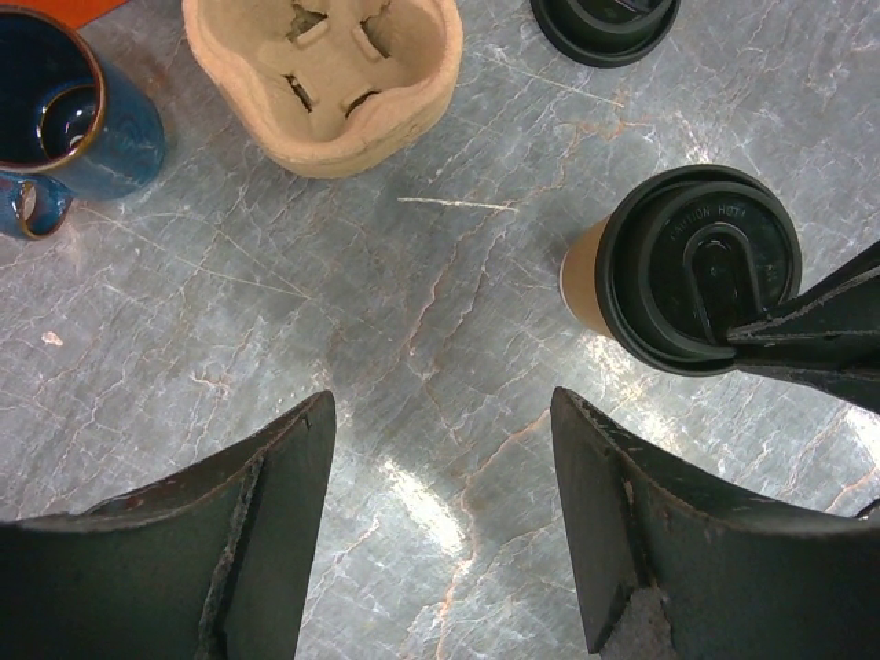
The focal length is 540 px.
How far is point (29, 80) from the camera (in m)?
0.236
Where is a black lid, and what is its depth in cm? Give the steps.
Pixel: (600, 33)
Opposite edges: (545, 33), (666, 33)
Size in the image = 666 - 545 = 121 px
True size ~ 7.2 cm
Distance = focal length * true size / size in the image = 540 * 7.2 / 121 = 32.1 cm
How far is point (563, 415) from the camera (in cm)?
13.5
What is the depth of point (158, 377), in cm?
29.4
